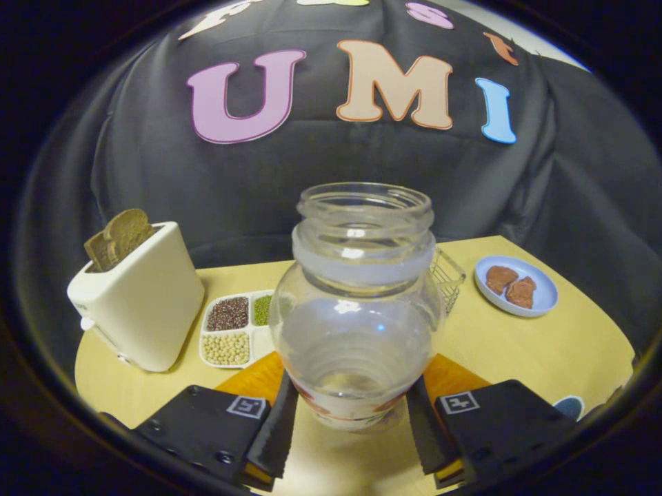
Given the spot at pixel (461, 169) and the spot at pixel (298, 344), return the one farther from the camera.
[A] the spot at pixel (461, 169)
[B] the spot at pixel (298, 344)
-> A
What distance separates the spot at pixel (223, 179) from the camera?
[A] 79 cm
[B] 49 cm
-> B
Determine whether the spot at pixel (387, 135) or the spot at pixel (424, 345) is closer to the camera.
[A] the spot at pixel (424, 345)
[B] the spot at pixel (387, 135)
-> A
